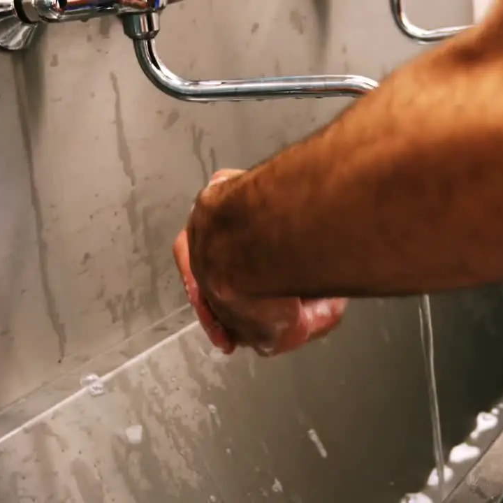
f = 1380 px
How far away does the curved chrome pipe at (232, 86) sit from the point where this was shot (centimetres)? approximately 97.5cm
